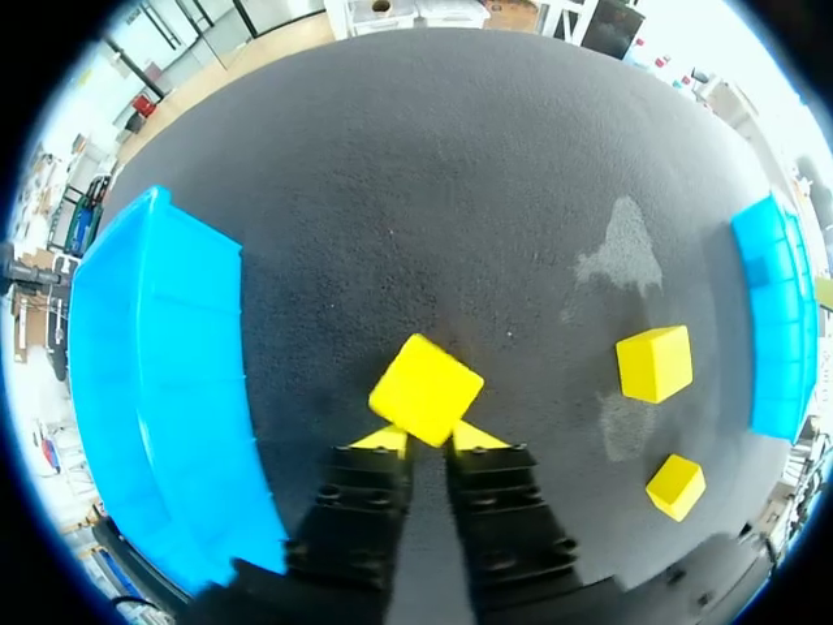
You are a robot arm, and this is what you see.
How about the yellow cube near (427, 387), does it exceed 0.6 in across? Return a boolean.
true
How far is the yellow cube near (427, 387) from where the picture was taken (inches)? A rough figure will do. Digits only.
4
